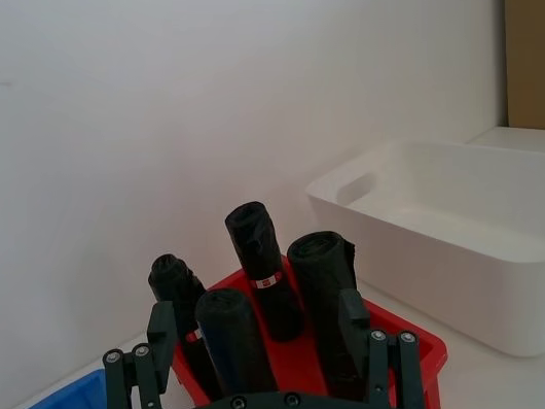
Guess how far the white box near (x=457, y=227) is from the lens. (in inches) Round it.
22 in from the camera.
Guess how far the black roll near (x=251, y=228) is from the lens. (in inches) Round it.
15 in from the camera.
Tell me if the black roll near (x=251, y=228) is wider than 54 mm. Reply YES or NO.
NO
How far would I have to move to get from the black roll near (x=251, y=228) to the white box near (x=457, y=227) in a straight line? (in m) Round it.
Looks like 0.32 m.
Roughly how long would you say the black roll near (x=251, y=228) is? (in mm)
It measures roughly 158 mm.
